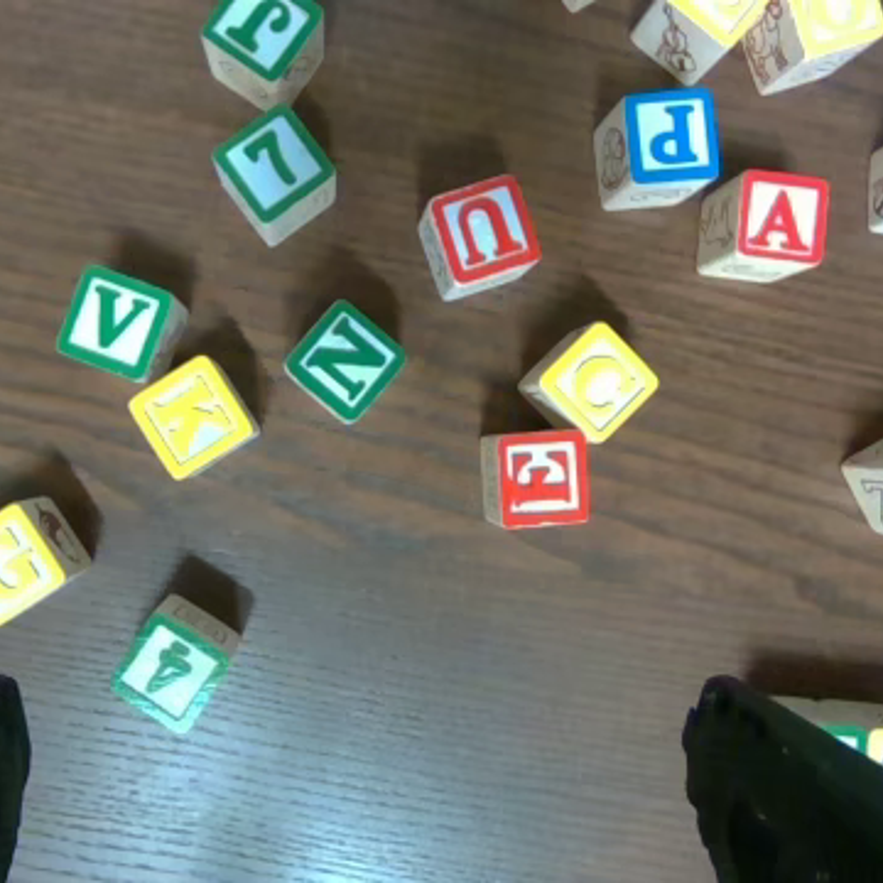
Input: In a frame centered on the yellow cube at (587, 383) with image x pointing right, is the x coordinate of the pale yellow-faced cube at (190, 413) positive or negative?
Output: Negative.
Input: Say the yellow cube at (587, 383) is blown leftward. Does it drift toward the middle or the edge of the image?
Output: The middle.
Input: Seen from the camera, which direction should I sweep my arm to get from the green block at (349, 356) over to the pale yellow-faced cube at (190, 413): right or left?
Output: Left.
